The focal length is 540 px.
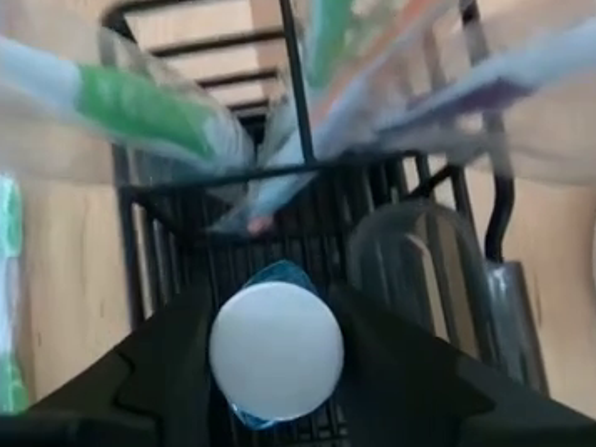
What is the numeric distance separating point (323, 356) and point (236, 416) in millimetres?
104

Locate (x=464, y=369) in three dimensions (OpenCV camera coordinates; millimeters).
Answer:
(21, 19, 73)

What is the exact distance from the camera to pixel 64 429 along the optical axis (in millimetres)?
33

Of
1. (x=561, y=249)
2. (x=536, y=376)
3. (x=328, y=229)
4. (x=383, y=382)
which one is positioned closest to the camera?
(x=383, y=382)

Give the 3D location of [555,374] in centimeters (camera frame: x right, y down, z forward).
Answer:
(8.8, 5.2, 20.3)

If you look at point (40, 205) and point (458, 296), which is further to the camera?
point (40, 205)

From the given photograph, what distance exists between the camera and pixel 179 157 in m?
0.111

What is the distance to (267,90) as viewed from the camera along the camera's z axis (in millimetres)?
211

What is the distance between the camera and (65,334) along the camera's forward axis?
0.630 ft

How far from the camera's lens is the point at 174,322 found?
8.3 cm

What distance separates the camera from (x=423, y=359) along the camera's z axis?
7.6cm

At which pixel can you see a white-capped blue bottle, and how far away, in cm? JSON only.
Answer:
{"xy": [277, 351], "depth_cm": 8.5}

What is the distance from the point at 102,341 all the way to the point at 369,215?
124mm

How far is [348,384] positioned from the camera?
0.311 ft

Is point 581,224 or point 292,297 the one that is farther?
point 581,224

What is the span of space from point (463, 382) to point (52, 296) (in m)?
0.168

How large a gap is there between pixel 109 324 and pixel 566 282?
16.5 centimetres

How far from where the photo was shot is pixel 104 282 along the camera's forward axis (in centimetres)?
19.6
